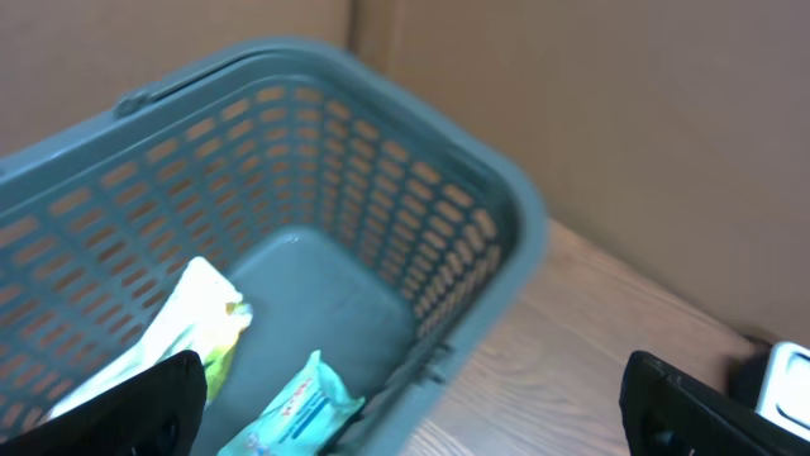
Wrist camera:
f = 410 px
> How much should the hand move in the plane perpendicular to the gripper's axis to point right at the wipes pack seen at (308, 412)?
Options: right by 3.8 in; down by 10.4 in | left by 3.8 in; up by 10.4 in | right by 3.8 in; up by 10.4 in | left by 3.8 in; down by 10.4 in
left by 3.8 in; down by 10.4 in
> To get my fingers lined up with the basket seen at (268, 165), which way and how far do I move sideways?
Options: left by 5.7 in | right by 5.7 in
left by 5.7 in
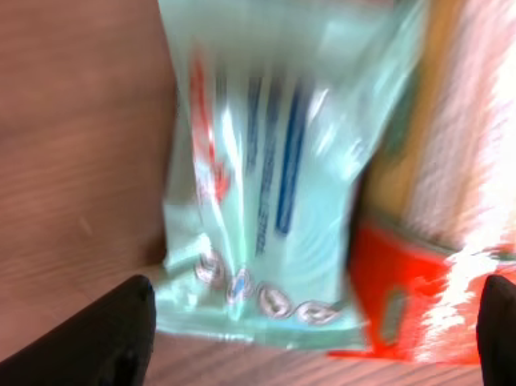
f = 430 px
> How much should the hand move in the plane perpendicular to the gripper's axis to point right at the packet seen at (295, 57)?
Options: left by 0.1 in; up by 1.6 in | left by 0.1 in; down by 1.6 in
left by 0.1 in; up by 1.6 in
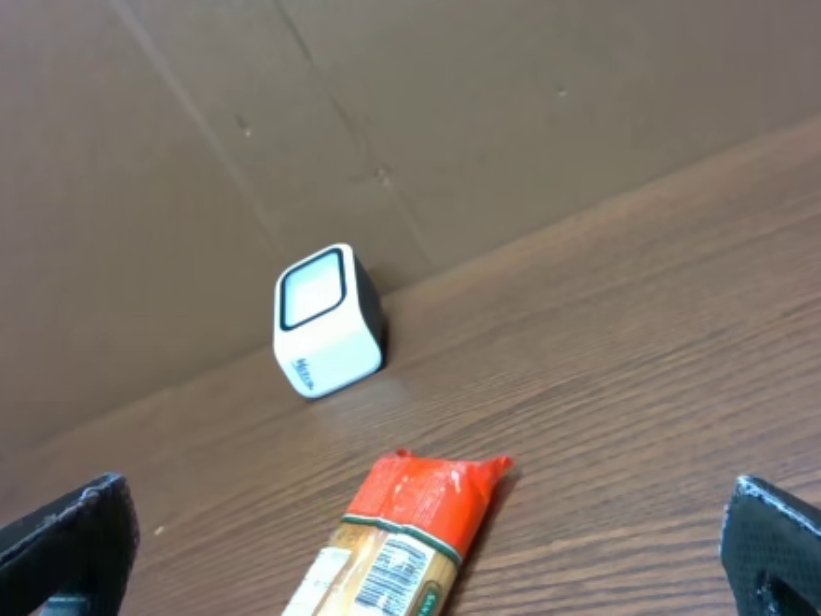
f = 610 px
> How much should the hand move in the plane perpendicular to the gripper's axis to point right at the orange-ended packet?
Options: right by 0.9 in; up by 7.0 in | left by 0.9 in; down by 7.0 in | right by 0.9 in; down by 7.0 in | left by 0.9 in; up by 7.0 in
left by 0.9 in; down by 7.0 in
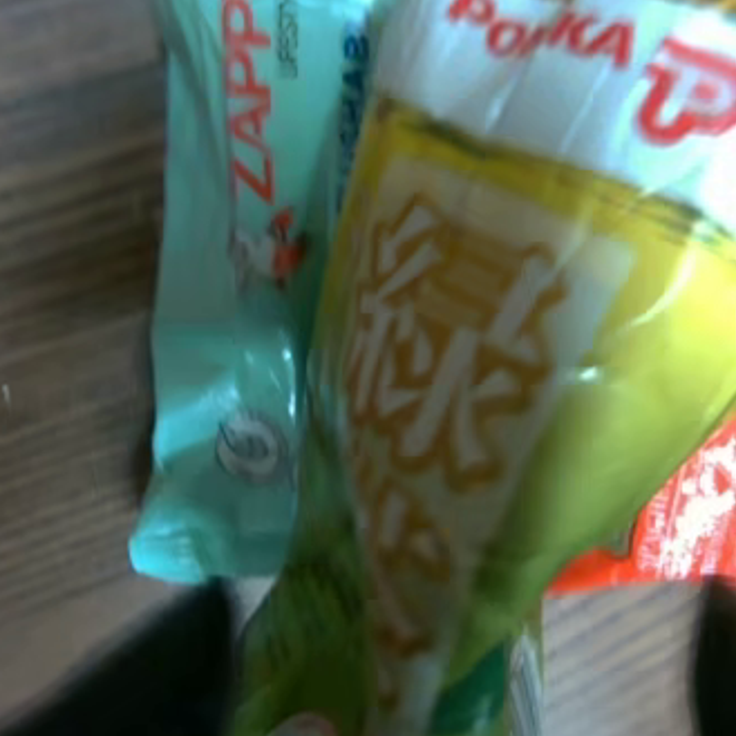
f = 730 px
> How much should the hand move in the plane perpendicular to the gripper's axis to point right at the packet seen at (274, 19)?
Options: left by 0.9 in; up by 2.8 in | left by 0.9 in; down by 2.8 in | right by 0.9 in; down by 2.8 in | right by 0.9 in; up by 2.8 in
left by 0.9 in; up by 2.8 in
